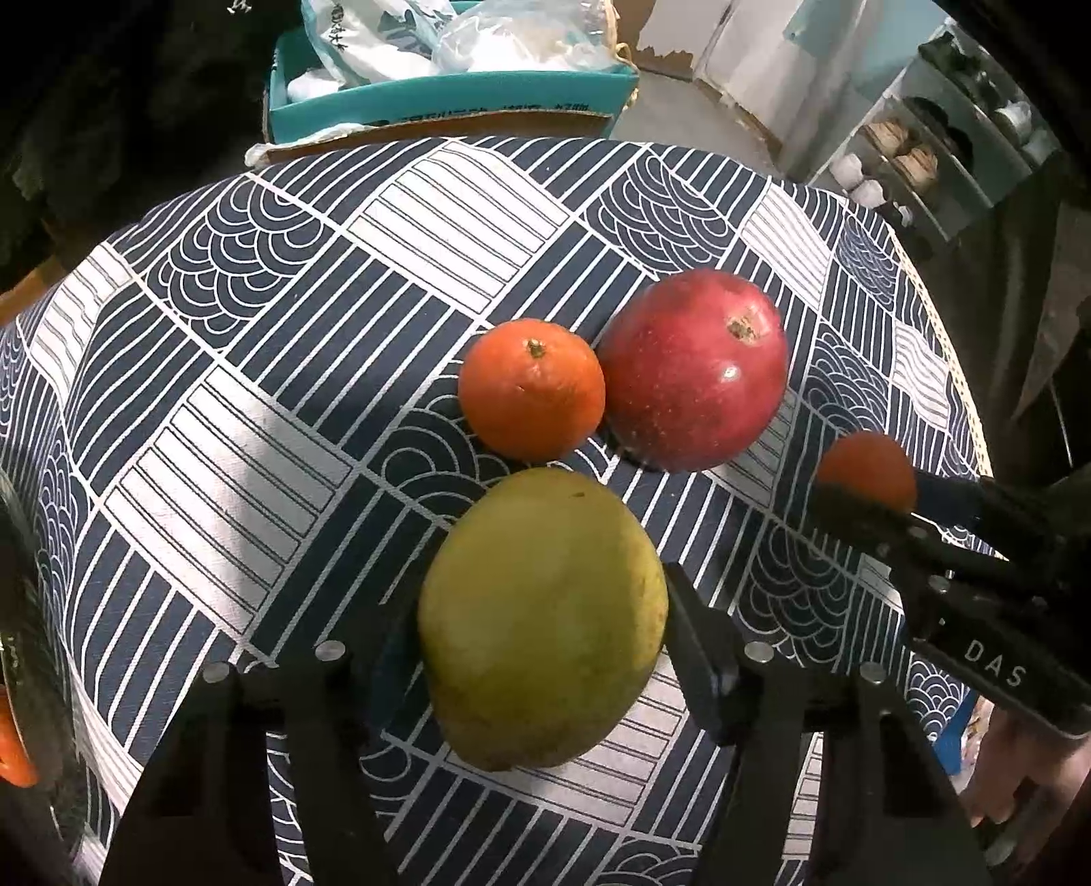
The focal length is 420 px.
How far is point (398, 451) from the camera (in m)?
0.136
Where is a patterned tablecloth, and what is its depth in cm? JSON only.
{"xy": [272, 381], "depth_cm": 12.5}
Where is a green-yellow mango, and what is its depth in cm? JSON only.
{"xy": [541, 617], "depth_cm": 7.7}
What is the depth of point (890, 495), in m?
0.106
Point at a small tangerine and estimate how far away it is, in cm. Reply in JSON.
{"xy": [532, 388], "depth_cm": 11.2}
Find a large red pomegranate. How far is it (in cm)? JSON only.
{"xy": [695, 368], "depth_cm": 11.6}
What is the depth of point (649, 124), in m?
0.877
